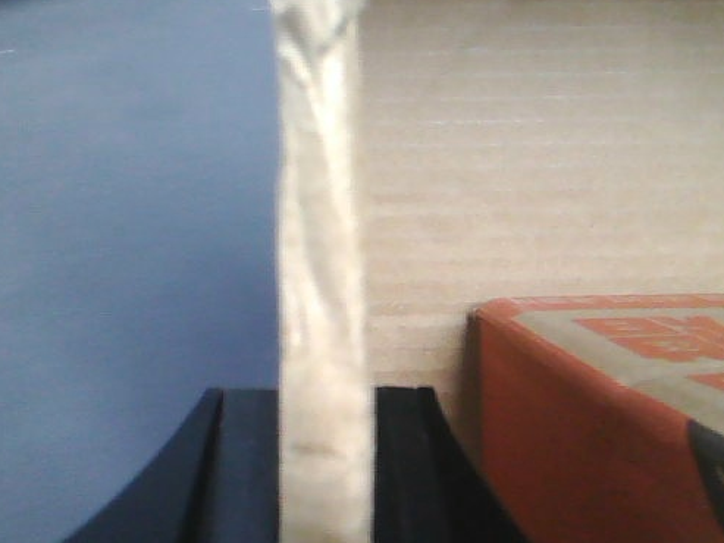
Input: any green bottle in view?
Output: No, there's no green bottle in view.
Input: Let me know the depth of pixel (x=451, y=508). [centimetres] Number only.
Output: 8.3
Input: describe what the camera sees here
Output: A blurry cream-coloured strip runs down the middle in front of a blue area and ribbed tan cardboard, with a reddish-orange box at lower right and dark gripper parts along the bottom.
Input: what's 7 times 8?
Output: It's 56
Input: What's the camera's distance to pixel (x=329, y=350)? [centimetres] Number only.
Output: 7.8
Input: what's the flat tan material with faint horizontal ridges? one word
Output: Cardboard
